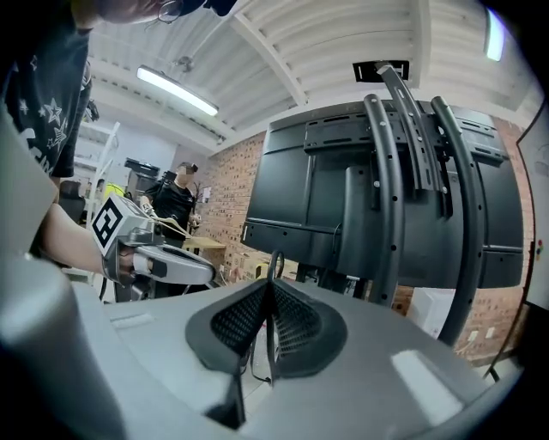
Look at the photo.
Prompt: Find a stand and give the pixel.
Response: (x=386, y=197)

